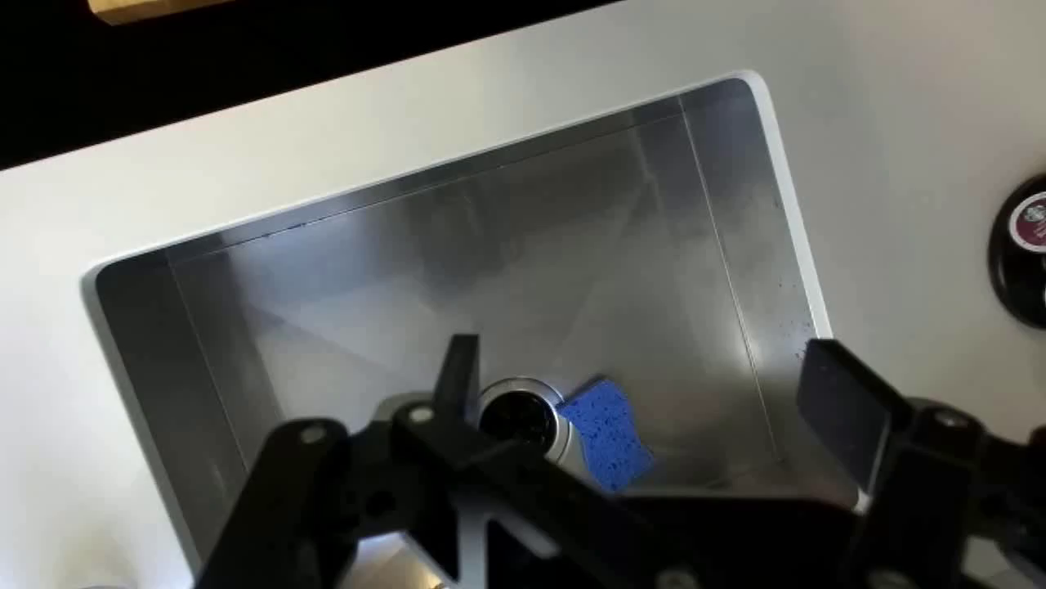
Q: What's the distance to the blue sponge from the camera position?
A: Roughly 0.661 metres from the viewpoint.
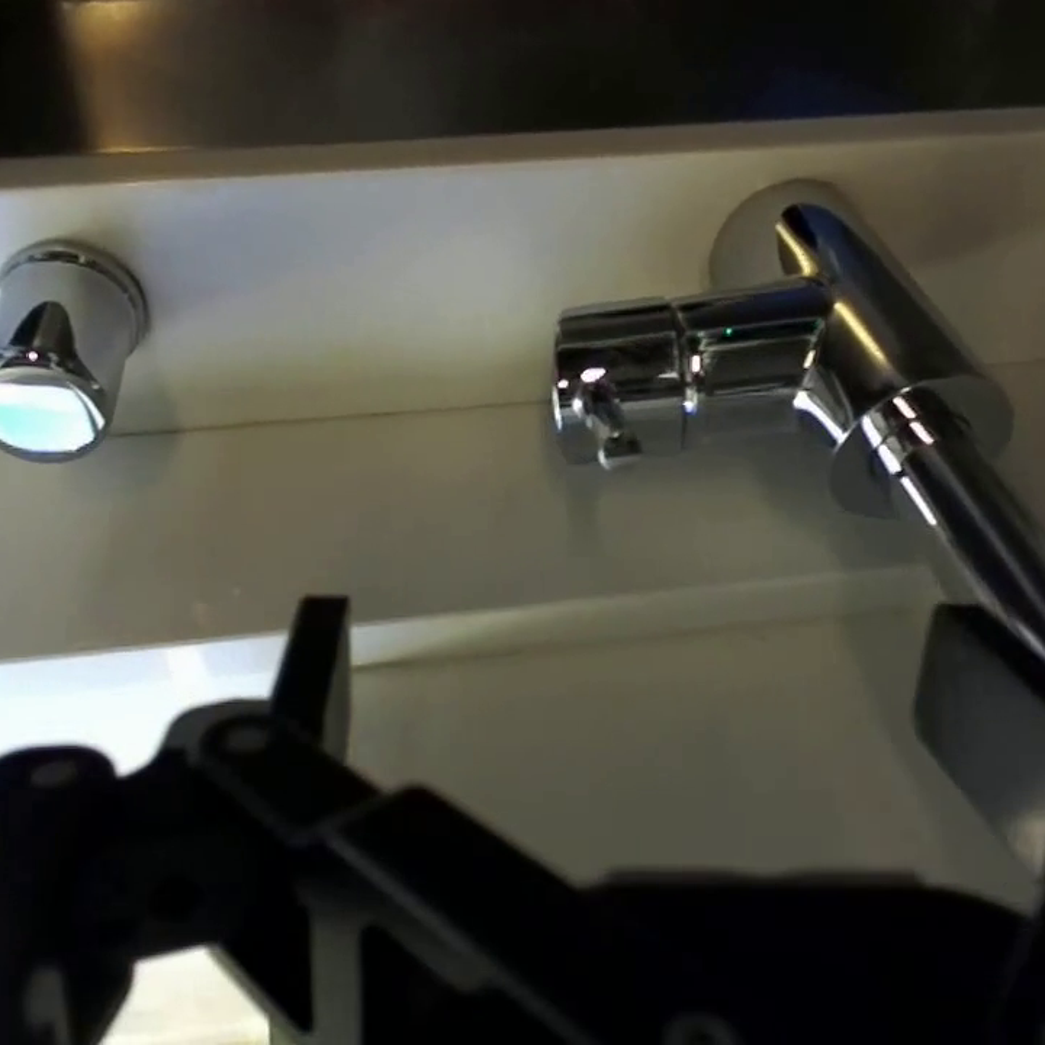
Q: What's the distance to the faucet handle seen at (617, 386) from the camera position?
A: Roughly 0.312 metres from the viewpoint.
